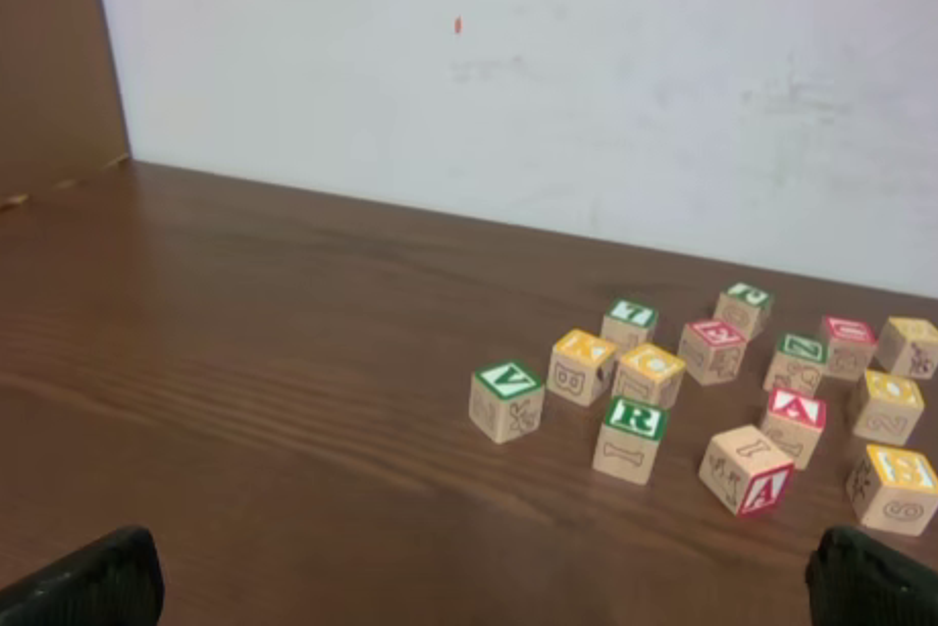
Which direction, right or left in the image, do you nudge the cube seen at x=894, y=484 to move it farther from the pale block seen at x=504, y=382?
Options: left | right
right
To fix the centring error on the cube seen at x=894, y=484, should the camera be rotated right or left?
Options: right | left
right
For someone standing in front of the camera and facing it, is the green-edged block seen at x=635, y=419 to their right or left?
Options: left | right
left
